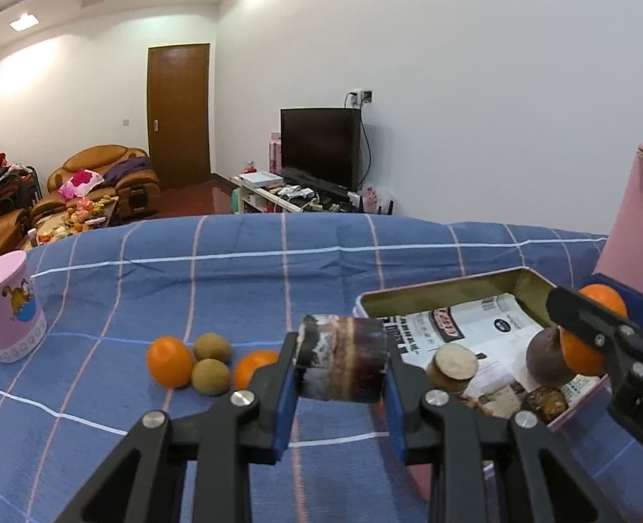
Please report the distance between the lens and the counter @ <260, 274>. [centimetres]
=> 27.3
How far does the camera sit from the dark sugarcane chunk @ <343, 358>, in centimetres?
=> 9.5
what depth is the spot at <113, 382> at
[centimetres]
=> 17.6
